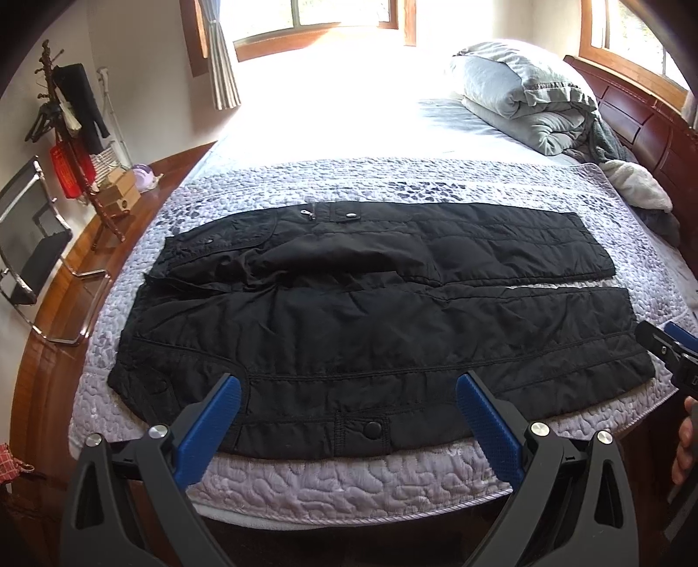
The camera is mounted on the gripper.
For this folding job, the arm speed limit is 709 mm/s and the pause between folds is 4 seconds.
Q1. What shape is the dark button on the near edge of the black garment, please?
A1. Round

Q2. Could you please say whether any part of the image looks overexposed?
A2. Yes, the area by the window at the far end of the bed is washed out by bright light.

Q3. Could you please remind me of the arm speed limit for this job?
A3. 709 mm/s

Q4. Is point (x=318, y=69) farther from the camera than the grey quilted bed cover @ (x=349, y=476), or is it the other way around? Tell me briefly.
A4. The farther one is point (x=318, y=69).

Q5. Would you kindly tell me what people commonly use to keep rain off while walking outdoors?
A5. An umbrella

Q6. what's the real distance point (x=377, y=125) to point (x=199, y=313)
Tell me briefly.
A6. Roughly 91.1 cm.

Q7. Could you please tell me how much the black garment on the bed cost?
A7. I can't tell its price from the photo.

Q8. From where this photo was taken, how far away is point (x=454, y=255)? Tell me briefly.
A8. The depth is 39.6 cm.

